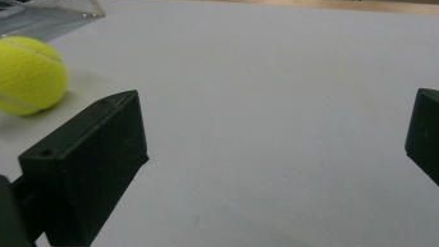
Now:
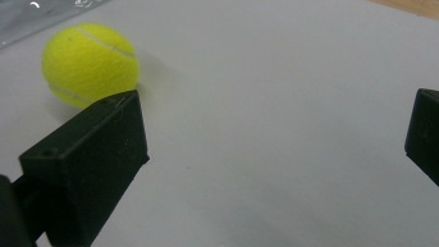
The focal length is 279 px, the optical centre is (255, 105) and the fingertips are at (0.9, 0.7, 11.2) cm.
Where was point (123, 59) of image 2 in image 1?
[47, 61]
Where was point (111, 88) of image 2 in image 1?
[37, 86]
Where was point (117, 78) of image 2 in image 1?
[41, 77]
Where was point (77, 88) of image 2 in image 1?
[1, 88]
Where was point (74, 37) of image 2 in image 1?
out of view
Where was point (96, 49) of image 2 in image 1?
[18, 51]
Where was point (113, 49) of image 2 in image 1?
[35, 52]
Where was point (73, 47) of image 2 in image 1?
out of view
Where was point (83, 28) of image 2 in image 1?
[6, 38]
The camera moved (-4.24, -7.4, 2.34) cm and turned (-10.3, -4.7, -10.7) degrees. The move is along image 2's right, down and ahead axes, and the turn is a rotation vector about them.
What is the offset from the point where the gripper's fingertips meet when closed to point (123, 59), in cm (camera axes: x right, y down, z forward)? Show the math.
Match in image 1: (47, 61)
Lens distortion: small
Corrected for the turn = (47, 61) rotated by (10.3, 4.7, 10.7) degrees = (86, -25)
Shift in y = -25 − 59 = -84 px
Pixels from centre = -25 − 105 = -130 px
Depth = (focal length × move down − pixels from centre × move ahead) / shift = (279 × (-7.4) − (-130) × 2.34) / (-84) = (-2064.6 − (-304.2)) / (-84) = -1760.4 / (-84) = 21.0 cm
Right of the camera = (x − centre x) × depth / focal length = (123 − 255) × 21.0 / 279 = -9.9 cm
Down from the camera = (y − centre y) × depth / focal length = (59 − 105) × 21.0 / 279 = -3.5 cm
From the fingertips = (right, down, depth) − fingertips = (-9.9, -3.5, 21.0) − (0.9, 0.7, 11.2) = (-10.8, -4.2, 9.8) cm
Would the fingertips close on that exact spot? no
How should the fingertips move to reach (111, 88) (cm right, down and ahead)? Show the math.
Match in image 1: (37, 86)
Lens distortion: small
Corrected for the turn = (37, 86) rotated by (10.3, 4.7, 10.7) degrees = (75, -1)
Shift in y = -1 − 88 = -89 px
Pixels from centre = -1 − 105 = -106 px
Depth = (focal length × move down − pixels from centre × move ahead) / shift = (279 × (-7.4) − (-106) × 2.34) / (-89) = (-2064.6 − (-248.04)) / (-89) = -1816.56 / (-89) = 20.4 cm
Right of the camera = (x − centre x) × depth / focal length = (111 − 255) × 20.4 / 279 = -10.5 cm
Down from the camera = (y − centre y) × depth / focal length = (88 − 105) × 20.4 / 279 = -1.2 cm
From the fingertips = (right, down, depth) − fingertips = (-10.5, -1.2, 20.4) − (0.9, 0.7, 11.2) = (-11.4, -1.9, 9.2) cm
Would the fingertips close on that exact spot? no
